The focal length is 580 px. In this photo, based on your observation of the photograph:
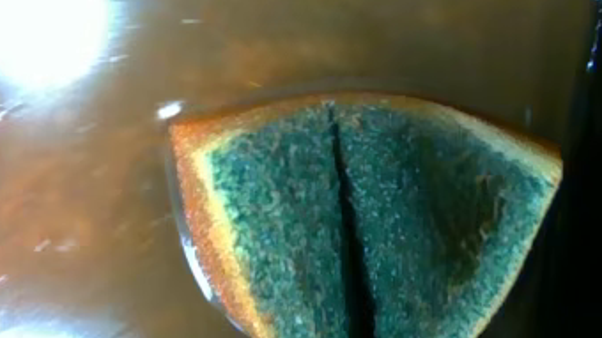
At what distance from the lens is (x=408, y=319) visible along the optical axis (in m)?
0.072

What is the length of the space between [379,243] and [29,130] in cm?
5.7

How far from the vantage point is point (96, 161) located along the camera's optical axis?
93mm

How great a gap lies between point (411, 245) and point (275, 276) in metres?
0.018

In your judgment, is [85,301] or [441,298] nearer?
[441,298]

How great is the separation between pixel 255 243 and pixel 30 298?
1.82 inches

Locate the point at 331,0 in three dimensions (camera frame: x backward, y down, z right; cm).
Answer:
(-8.9, -2.6, 0.5)

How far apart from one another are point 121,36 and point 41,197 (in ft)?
0.093

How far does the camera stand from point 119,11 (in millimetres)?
89

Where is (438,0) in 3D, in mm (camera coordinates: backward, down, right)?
(-88, -26, 21)

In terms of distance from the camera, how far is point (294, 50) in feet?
0.296

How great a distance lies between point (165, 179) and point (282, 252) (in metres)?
0.029

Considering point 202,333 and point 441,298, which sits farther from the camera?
point 202,333

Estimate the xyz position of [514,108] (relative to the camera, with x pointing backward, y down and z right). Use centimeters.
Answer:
(-8.7, -0.9, 3.3)

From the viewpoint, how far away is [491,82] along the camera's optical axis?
0.287 ft

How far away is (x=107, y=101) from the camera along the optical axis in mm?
92

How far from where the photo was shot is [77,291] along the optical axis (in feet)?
0.321

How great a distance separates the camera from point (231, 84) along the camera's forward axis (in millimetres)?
91

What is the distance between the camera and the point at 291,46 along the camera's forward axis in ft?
0.296

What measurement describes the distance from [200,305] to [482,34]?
6.4 cm
